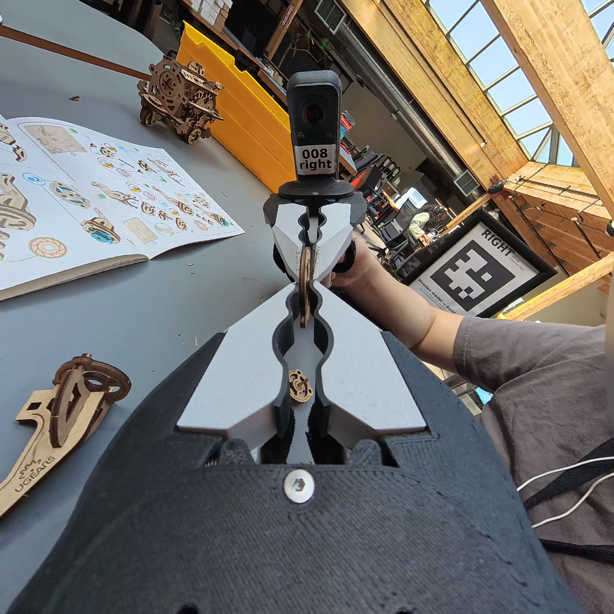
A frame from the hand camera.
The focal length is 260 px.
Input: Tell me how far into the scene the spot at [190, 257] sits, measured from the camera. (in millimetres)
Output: 236 mm
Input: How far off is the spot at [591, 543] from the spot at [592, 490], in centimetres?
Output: 4.2 cm
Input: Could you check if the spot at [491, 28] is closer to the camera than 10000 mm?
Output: yes
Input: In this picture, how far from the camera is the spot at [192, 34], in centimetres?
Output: 41.4 cm
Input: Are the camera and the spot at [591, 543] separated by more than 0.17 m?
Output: yes
